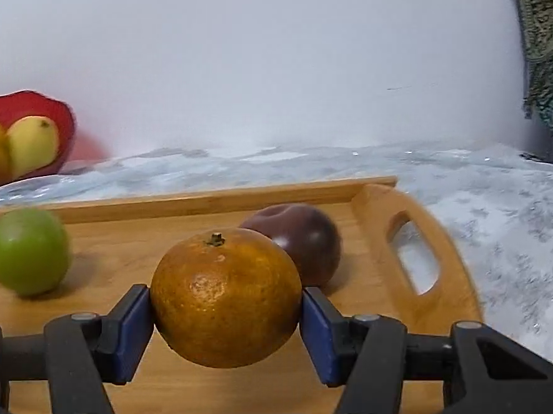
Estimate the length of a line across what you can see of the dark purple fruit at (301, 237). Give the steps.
Physical span ≈ 5.6 cm
Opposite edges: (268, 206), (336, 270)
Apparent span = √((336 − 268)² + (270 − 206)²) = 93 px
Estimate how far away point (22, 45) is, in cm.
72.2
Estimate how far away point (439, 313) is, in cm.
20.8
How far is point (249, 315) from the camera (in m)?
0.125
